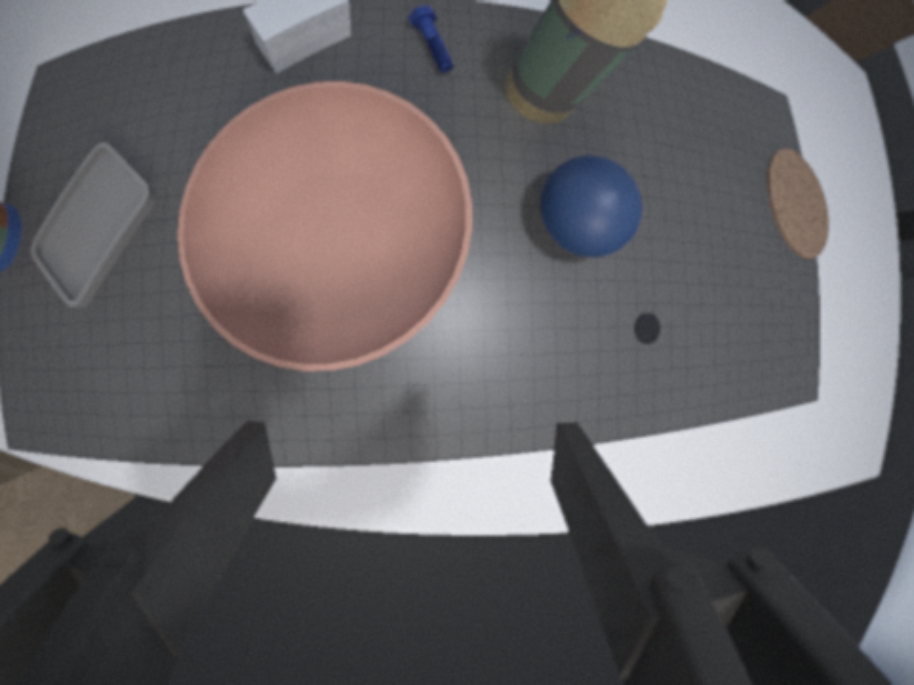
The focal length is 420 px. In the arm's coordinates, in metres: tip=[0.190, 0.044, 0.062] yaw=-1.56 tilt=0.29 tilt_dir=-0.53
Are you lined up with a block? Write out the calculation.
Block: at (298, 27)
Going straight down, the gripper lands at: (393, 385)
Offset right in the image: about -0.058 m
Offset up in the image: about 0.201 m
Image right, in the arm's axes = (cos(yaw), sin(yaw)) = (cos(-1.56), sin(-1.56)) = (0.011, -1.000)
Image up, in the arm's axes = (-sin(yaw), cos(yaw)) = (1.000, 0.011)
Move = offset right * image right + offset up * image up = -0.058 * (0.011, -1.000) + 0.201 * (1.000, 0.011) = (0.200, 0.060) m
New position = tip + move = (0.190, 0.044) + (0.200, 0.060) = (0.390, 0.104) m
Length of the move = sqrt(0.200^2 + 0.060^2) = 0.209 m
Lined up (within 0.02 m)? 0.209 >= 0.02, so no
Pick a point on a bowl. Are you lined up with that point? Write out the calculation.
Bowl: at (324, 225)
Going straight down, the gripper lands at: (393, 385)
Offset right in the image: about -0.037 m
Offset up in the image: about 0.087 m
Image right, in the arm's axes = (cos(yaw), sin(yaw)) = (cos(-1.56), sin(-1.56)) = (0.011, -1.000)
Image up, in the arm's axes = (-sin(yaw), cos(yaw)) = (1.000, 0.011)
Move = offset right * image right + offset up * image up = -0.037 * (0.011, -1.000) + 0.087 * (1.000, 0.011) = (0.087, 0.038) m
New position = tip + move = (0.190, 0.044) + (0.087, 0.038) = (0.277, 0.082) m
Length of the move = sqrt(0.087^2 + 0.038^2) = 0.095 m
Lined up (within 0.02 m)? 0.095 >= 0.02, so no
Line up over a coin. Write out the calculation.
Coin: at (646, 328)
Going straight down, the gripper lands at: (393, 385)
Offset right in the image: about 0.157 m
Offset up in the image: about 0.030 m
Image right, in the arm's axes = (cos(yaw), sin(yaw)) = (cos(-1.56), sin(-1.56)) = (0.011, -1.000)
Image up, in the arm's axes = (-sin(yaw), cos(yaw)) = (1.000, 0.011)
Move = offset right * image right + offset up * image up = 0.157 * (0.011, -1.000) + 0.030 * (1.000, 0.011) = (0.032, -0.157) m
New position = tip + move = (0.190, 0.044) + (0.032, -0.157) = (0.222, -0.113) m
Length of the move = sqrt(0.032^2 + (-0.157)^2) = 0.160 m
Lined up before moving (within 0.02 m)? 0.160 >= 0.02, so no
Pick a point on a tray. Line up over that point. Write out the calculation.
Tray: at (92, 223)
Going straight down, the gripper lands at: (393, 385)
Offset right in the image: about -0.194 m
Offset up in the image: about 0.100 m
Image right, in the arm's axes = (cos(yaw), sin(yaw)) = (cos(-1.56), sin(-1.56)) = (0.011, -1.000)
Image up, in the arm's axes = (-sin(yaw), cos(yaw)) = (1.000, 0.011)
Move = offset right * image right + offset up * image up = -0.194 * (0.011, -1.000) + 0.100 * (1.000, 0.011) = (0.098, 0.195) m
New position = tip + move = (0.190, 0.044) + (0.098, 0.195) = (0.288, 0.239) m
Length of the move = sqrt(0.098^2 + 0.195^2) = 0.218 m
Lined up before moving (within 0.02 m)? 0.218 >= 0.02, so no
